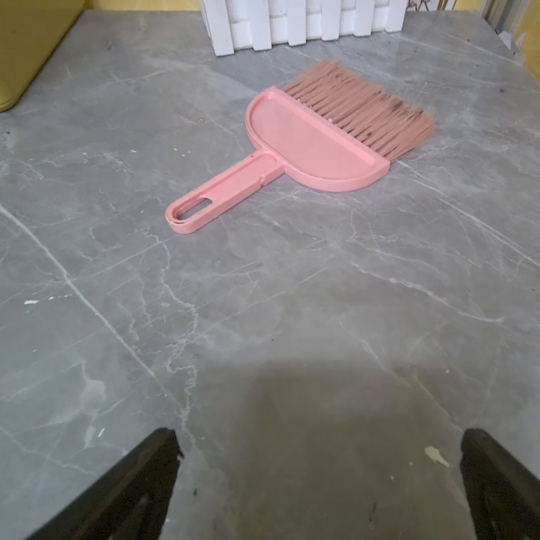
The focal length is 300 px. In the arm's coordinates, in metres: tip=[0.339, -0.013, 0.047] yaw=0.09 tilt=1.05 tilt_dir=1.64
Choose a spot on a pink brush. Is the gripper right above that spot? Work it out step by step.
Pink brush: at (308, 141)
Spot straight below the gripper: (311, 456)
Offset right in the image ≈ -0.004 m
Offset up in the image ≈ 0.189 m
Image right, in the arm's axes = (cos(yaw), sin(yaw)) = (cos(0.09), sin(0.09)) = (0.996, 0.090)
Image up, in the arm's axes = (-sin(yaw), cos(yaw)) = (-0.090, 0.996)
Move = offset right × image right + offset up × image up = -0.004 × (0.996, 0.090) + 0.189 × (-0.090, 0.996) = (-0.021, 0.188) m
Goal = tip + move = (0.339, -0.013) + (-0.021, 0.188) = (0.318, 0.175) m
Length of the move = √((-0.021)² + 0.188²) = 0.189 m
Lined up (within 0.02 m)? 0.189 ≥ 0.02, so no
